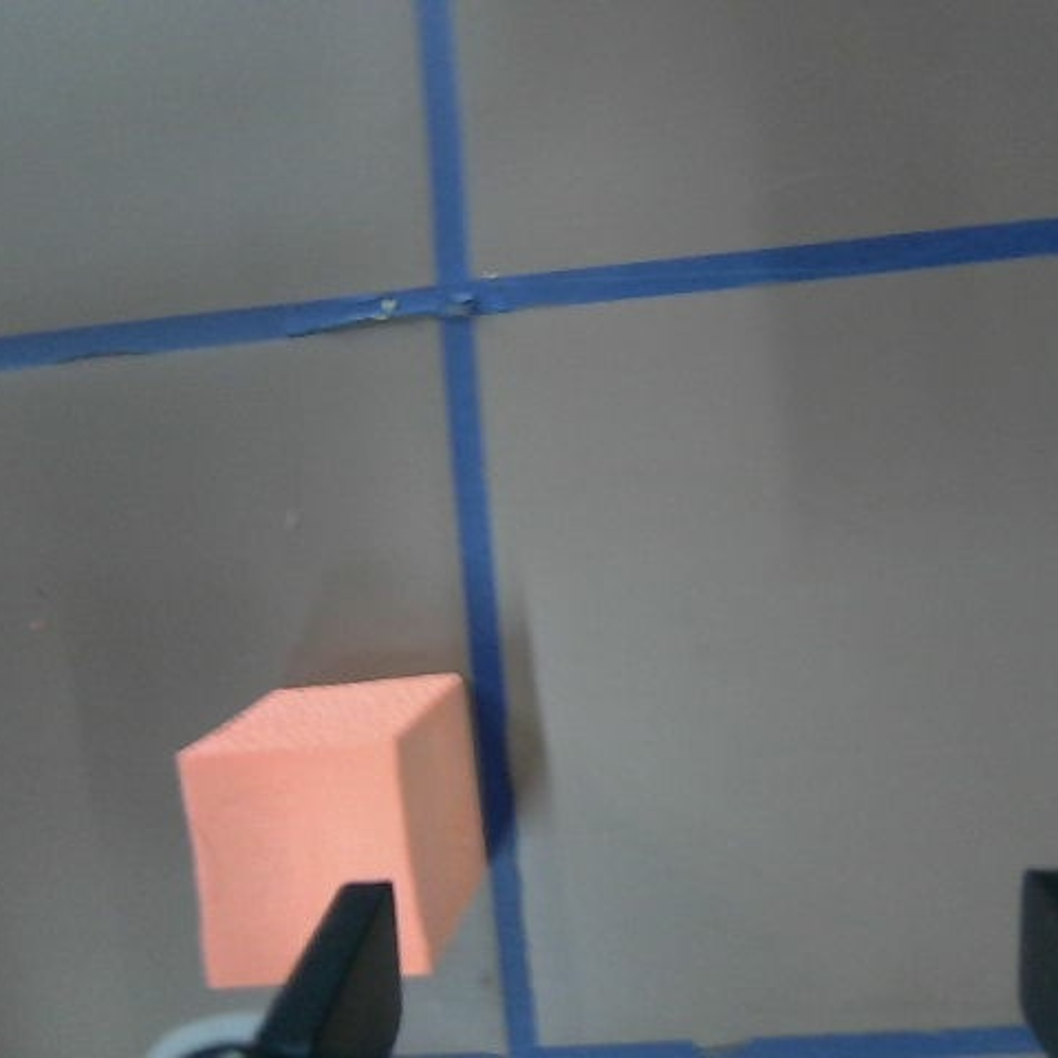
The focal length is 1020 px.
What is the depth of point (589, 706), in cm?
30.7
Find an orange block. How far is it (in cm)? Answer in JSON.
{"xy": [329, 787], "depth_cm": 25.5}
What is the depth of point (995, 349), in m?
0.285
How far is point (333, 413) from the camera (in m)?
0.302
